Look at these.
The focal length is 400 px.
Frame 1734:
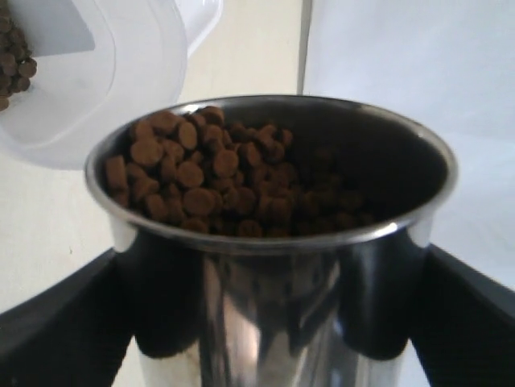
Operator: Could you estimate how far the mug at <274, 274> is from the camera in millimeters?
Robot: About 72 millimeters
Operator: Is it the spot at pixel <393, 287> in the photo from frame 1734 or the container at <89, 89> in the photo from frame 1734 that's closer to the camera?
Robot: The spot at pixel <393, 287> in the photo from frame 1734
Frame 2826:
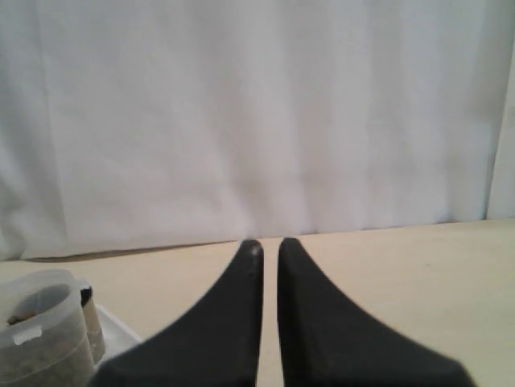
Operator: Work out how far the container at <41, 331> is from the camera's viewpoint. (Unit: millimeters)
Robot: About 278 millimeters
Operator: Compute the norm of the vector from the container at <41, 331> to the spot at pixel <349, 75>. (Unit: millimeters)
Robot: About 535 millimeters
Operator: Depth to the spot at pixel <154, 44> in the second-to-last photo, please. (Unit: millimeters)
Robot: About 165 millimeters
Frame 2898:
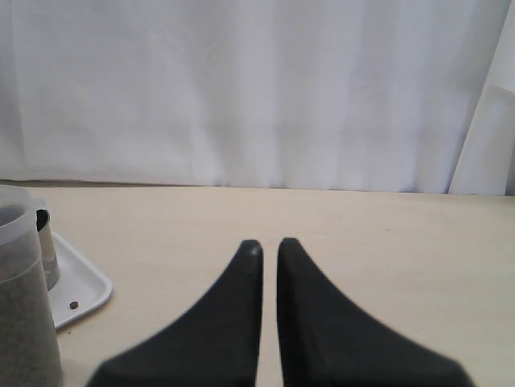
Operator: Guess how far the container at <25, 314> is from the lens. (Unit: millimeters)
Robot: About 280 millimeters
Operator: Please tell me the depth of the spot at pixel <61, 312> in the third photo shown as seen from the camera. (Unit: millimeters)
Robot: About 414 millimeters
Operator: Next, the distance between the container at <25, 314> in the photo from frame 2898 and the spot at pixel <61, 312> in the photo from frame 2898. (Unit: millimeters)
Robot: About 147 millimeters
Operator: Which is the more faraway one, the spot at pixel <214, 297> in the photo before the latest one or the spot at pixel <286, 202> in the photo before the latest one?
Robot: The spot at pixel <286, 202> in the photo before the latest one
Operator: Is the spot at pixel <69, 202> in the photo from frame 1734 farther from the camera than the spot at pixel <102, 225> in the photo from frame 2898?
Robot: No
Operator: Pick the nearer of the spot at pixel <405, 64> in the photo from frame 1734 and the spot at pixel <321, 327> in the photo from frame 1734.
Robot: The spot at pixel <321, 327> in the photo from frame 1734
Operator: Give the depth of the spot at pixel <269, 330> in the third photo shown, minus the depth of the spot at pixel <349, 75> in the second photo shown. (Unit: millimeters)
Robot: -231 millimeters
